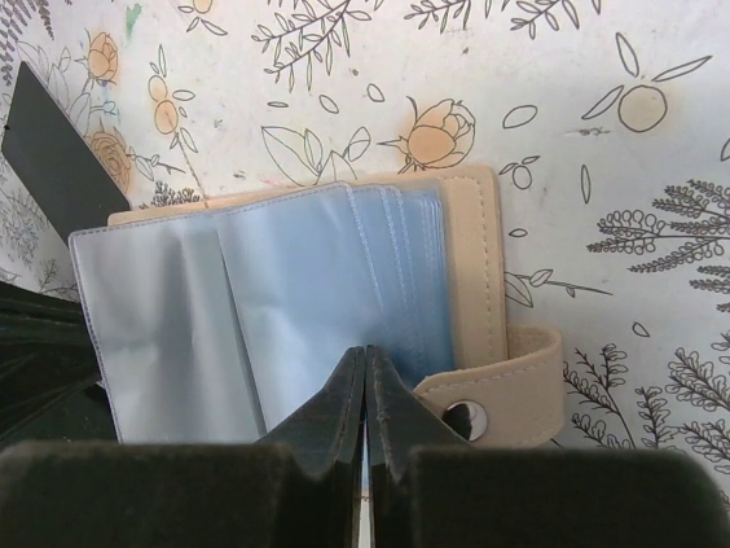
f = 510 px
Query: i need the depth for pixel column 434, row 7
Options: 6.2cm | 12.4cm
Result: 12.4cm
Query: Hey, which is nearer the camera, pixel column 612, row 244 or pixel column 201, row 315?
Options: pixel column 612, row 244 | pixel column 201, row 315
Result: pixel column 612, row 244
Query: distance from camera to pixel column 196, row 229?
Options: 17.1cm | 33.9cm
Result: 17.1cm
